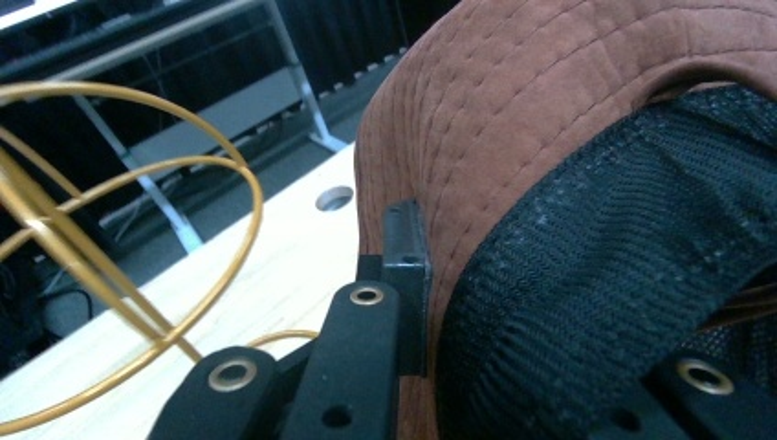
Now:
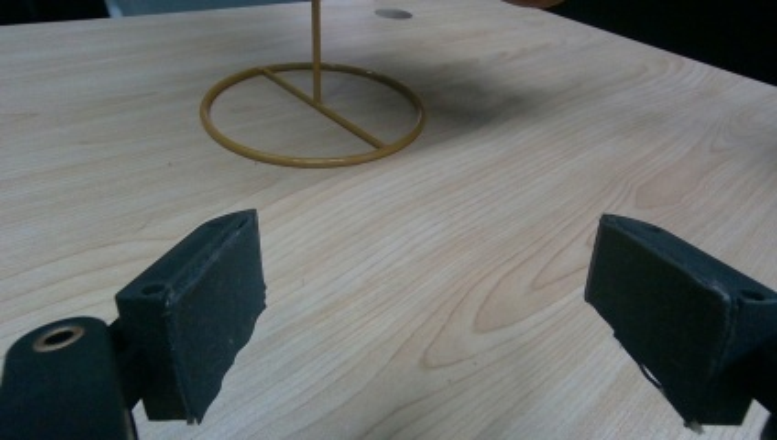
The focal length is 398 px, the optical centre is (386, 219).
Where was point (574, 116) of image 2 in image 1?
hidden
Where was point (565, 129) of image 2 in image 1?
hidden
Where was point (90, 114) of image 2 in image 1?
out of view
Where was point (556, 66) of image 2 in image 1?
hidden
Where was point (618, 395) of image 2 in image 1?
out of view
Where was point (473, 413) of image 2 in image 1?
out of view
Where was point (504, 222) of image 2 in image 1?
out of view
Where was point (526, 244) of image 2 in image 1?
out of view
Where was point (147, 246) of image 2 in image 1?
out of view
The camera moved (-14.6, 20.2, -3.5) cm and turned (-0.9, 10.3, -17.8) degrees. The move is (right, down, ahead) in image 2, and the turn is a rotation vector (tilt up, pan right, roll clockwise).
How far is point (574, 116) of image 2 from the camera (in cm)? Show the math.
Match in image 1: hidden, so can't triangulate
Depth ≈ 32.9 cm
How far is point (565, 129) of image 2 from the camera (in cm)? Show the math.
Match in image 1: hidden, so can't triangulate
Depth ≈ 30.9 cm
